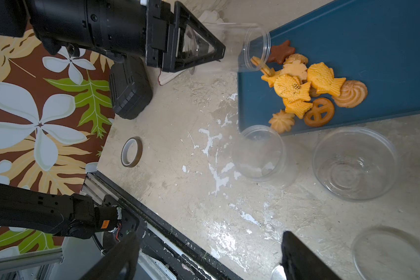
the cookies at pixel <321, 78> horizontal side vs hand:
right
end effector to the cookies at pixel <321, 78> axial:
21.6 centimetres
